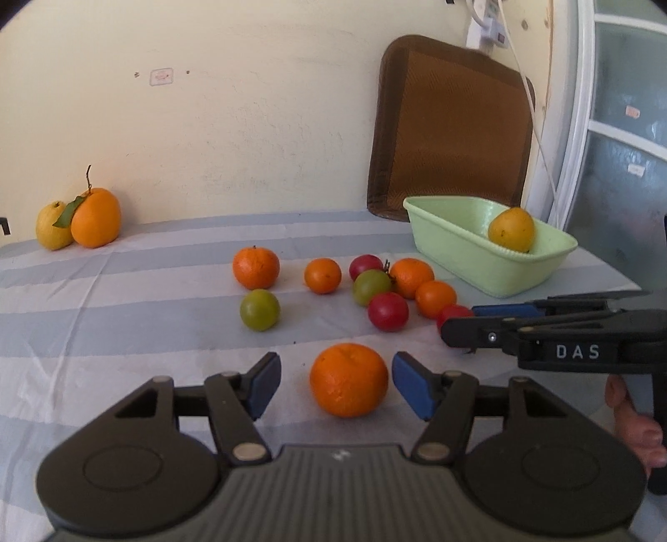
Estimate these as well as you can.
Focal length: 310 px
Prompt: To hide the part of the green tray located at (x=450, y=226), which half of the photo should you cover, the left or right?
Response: Right.

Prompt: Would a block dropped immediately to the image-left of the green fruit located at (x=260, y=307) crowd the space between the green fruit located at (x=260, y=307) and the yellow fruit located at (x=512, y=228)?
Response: No.

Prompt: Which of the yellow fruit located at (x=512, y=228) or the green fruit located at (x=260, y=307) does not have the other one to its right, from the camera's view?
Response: The yellow fruit.

